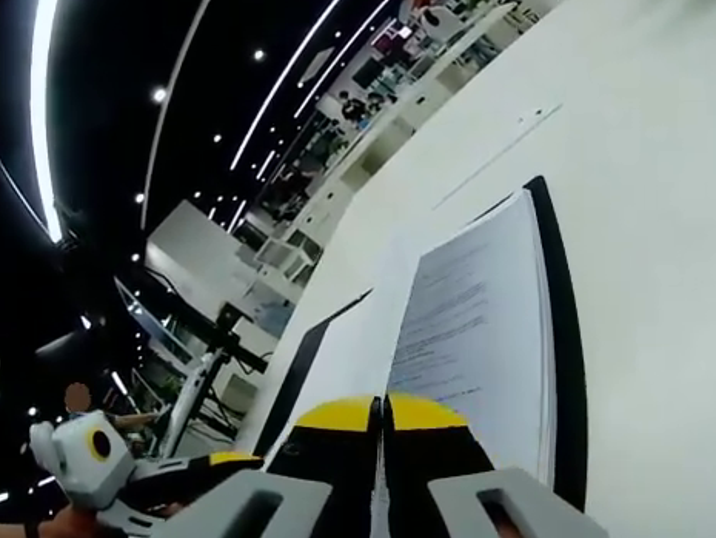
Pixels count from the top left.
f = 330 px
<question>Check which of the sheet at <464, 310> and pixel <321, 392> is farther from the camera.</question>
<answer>pixel <321, 392></answer>
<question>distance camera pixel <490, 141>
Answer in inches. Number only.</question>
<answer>16.4</answer>
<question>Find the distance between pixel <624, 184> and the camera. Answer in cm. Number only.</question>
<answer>16.5</answer>
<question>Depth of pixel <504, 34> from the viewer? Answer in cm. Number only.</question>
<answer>338.5</answer>
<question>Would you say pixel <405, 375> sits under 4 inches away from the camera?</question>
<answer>No.</answer>
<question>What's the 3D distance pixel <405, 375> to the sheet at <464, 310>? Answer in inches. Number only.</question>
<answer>2.7</answer>
